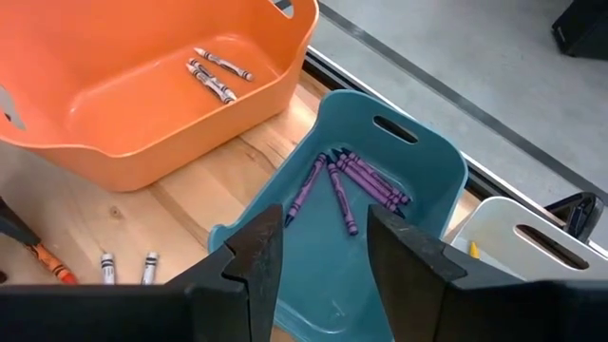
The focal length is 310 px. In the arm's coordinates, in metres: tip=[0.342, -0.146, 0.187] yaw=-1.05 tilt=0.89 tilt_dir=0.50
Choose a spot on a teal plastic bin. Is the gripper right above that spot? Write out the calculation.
Teal plastic bin: at (330, 310)
Going straight down, the gripper lands at: (308, 299)
Error right in the picture ≈ 0.018 m
Error up in the picture ≈ -0.008 m
Picture right, in the arm's axes = (cos(yaw), sin(yaw)) = (cos(-1.05), sin(-1.05)) = (0.498, -0.867)
Picture up, in the arm's axes = (-sin(yaw), cos(yaw)) = (0.867, 0.498)
Move = error right × picture right + error up × picture up = 0.018 × (0.498, -0.867) + (-0.008) × (0.867, 0.498) = (0.002, -0.020) m
Goal = tip + move = (0.342, -0.146) + (0.002, -0.020) = (0.344, -0.166) m
Length of the move = √(0.002² + (-0.020)²) = 0.02010 m
Lined up (within 0.02 m)? 0.02010 ≥ 0.02, so no
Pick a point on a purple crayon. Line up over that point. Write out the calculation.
Purple crayon: at (319, 161)
Going straight down, the gripper lands at: (308, 299)
Error right in the picture ≈ 0.011 m
Error up in the picture ≈ 0.136 m
Picture right, in the arm's axes = (cos(yaw), sin(yaw)) = (cos(-1.05), sin(-1.05)) = (0.498, -0.867)
Picture up, in the arm's axes = (-sin(yaw), cos(yaw)) = (0.867, 0.498)
Move = error right × picture right + error up × picture up = 0.011 × (0.498, -0.867) + 0.136 × (0.867, 0.498) = (0.123, 0.058) m
Goal = tip + move = (0.342, -0.146) + (0.123, 0.058) = (0.465, -0.088) m
Length of the move = √(0.123² + 0.058²) = 0.136 m
Lined up before the move (within 0.02 m)? 0.136 ≥ 0.02, so no
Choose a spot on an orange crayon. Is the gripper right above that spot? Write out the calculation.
Orange crayon: at (53, 265)
Going straight down, the gripper lands at: (308, 299)
Error right in the picture ≈ -0.226 m
Error up in the picture ≈ 0.022 m
Picture right, in the arm's axes = (cos(yaw), sin(yaw)) = (cos(-1.05), sin(-1.05)) = (0.498, -0.867)
Picture up, in the arm's axes = (-sin(yaw), cos(yaw)) = (0.867, 0.498)
Move = error right × picture right + error up × picture up = -0.226 × (0.498, -0.867) + 0.022 × (0.867, 0.498) = (-0.093, 0.207) m
Goal = tip + move = (0.342, -0.146) + (-0.093, 0.207) = (0.249, 0.061) m
Length of the move = √((-0.093)² + 0.207²) = 0.227 m
Lined up (within 0.02 m)? 0.227 ≥ 0.02, so no
